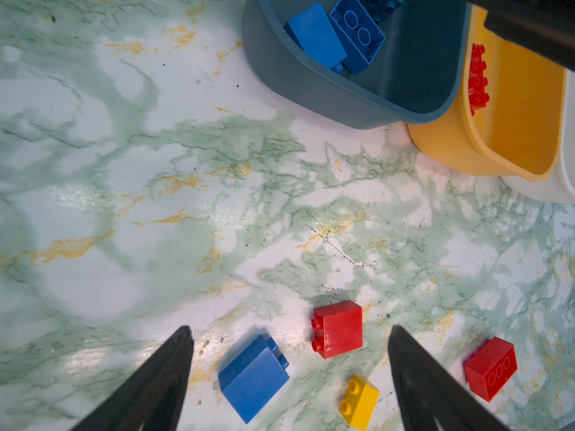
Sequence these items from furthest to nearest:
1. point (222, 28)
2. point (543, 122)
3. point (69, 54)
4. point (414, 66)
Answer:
point (543, 122), point (414, 66), point (222, 28), point (69, 54)

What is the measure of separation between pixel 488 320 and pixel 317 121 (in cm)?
32.2

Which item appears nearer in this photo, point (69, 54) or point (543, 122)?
point (69, 54)

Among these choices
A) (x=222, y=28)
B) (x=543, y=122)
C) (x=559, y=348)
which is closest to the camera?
(x=222, y=28)

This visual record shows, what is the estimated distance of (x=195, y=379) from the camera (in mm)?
173

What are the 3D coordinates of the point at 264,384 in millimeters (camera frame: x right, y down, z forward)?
(-16, 110, 177)

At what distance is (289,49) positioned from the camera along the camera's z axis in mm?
117

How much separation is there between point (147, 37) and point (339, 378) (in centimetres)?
28.5

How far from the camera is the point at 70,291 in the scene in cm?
14.1

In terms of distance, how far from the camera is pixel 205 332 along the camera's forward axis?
0.568 feet

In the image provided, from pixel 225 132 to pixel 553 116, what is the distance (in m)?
0.332

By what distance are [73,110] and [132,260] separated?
0.088m

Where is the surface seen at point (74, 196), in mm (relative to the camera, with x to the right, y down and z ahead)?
(-122, -11, 139)

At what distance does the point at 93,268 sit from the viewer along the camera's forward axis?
14.5 centimetres

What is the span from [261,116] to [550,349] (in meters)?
0.537

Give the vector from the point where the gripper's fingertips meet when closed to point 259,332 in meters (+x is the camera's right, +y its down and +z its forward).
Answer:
(-0.021, 0.037, 0.092)

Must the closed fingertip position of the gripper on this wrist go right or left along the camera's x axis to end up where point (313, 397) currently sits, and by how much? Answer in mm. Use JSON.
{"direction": "right", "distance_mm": 22}

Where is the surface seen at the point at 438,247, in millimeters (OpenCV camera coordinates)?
(168, 32, 269)

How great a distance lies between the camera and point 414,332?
0.258m

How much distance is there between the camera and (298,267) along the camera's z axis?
0.200m

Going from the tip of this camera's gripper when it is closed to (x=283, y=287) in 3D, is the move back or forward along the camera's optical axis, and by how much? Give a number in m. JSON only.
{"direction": "forward", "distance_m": 0.098}

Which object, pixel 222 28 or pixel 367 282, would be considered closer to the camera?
pixel 222 28

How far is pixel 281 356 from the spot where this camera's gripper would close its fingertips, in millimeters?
109

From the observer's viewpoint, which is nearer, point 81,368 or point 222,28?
point 81,368

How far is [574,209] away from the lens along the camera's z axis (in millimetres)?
412

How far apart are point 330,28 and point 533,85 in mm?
266

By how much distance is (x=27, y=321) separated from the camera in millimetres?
134
